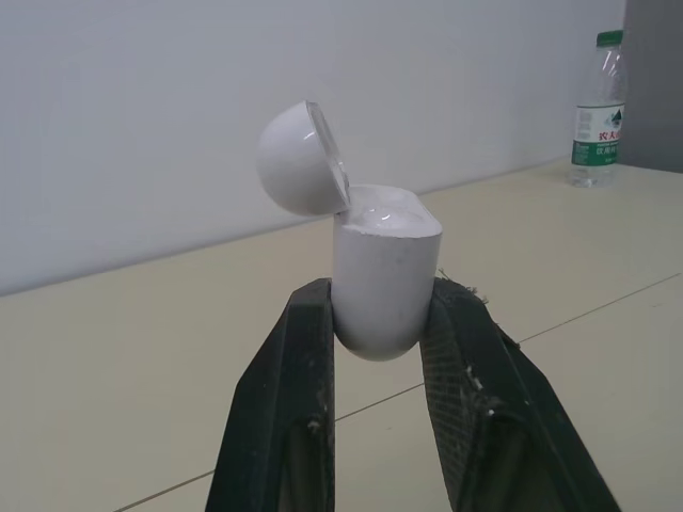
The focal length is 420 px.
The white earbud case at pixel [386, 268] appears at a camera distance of 7.5 cm.
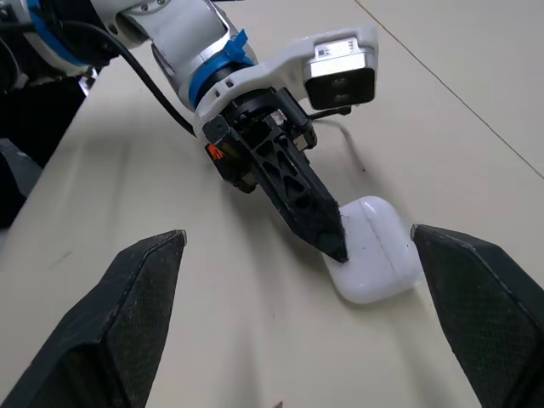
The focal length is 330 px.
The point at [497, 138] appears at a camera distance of 28.2 cm.
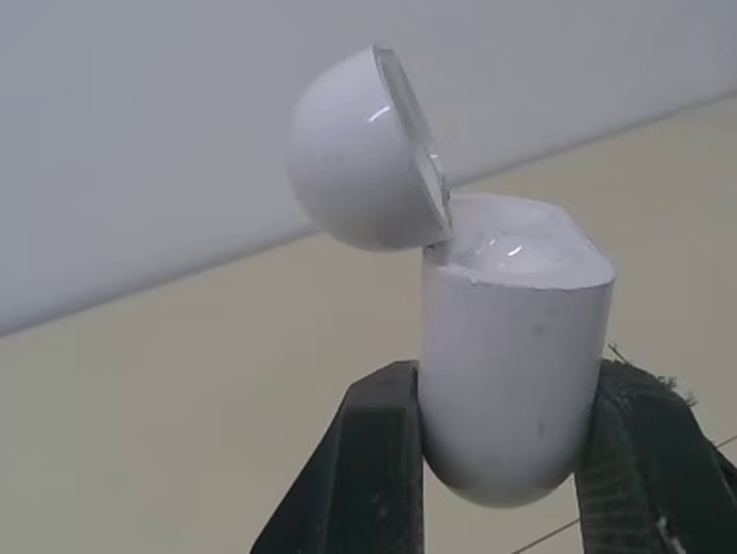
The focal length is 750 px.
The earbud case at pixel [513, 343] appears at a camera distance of 7.5 cm.
